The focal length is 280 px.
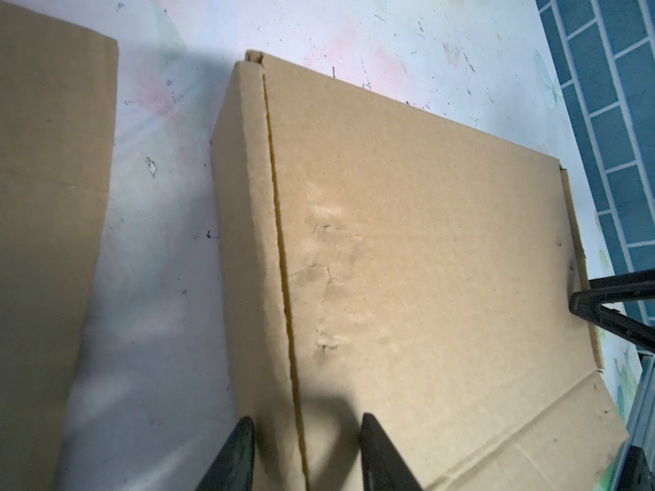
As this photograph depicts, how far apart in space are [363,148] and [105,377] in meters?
0.14

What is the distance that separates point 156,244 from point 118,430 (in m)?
0.07

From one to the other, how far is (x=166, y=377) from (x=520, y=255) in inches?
8.42

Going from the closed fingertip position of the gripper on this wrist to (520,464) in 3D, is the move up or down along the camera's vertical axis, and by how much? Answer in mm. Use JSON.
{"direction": "down", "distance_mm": 47}

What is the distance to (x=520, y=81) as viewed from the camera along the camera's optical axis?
396 mm

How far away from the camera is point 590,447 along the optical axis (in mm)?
197

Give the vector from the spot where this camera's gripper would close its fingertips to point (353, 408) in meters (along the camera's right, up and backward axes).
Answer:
(0.018, 0.006, -0.003)

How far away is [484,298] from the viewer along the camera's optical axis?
0.15 metres

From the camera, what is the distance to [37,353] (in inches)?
3.28

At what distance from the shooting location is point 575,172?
468 mm

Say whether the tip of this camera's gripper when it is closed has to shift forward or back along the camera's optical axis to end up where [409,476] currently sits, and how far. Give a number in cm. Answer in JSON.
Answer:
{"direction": "back", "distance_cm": 2.5}

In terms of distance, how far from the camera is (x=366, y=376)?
0.10 metres

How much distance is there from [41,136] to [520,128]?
445 mm

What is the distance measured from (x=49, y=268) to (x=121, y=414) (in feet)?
0.19

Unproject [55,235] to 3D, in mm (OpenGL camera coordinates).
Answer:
(-99, 4, -93)

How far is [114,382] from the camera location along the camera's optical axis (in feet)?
0.31

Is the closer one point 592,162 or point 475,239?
point 475,239

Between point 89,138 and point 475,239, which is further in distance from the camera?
point 475,239

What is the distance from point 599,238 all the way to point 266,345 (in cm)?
60.3

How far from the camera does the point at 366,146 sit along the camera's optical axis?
12.7 cm

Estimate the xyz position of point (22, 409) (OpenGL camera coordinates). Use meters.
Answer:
(-0.101, -0.050, -0.078)

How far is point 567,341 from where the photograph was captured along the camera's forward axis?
208 millimetres

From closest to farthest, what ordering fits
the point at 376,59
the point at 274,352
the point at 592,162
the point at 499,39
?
1. the point at 274,352
2. the point at 376,59
3. the point at 499,39
4. the point at 592,162

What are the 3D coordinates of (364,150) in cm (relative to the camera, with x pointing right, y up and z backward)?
(1.5, 3.8, -12.6)

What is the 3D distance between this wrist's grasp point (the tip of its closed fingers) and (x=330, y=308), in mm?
39

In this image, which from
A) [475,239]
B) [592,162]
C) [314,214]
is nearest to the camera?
[314,214]

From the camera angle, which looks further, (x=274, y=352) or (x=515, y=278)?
(x=515, y=278)
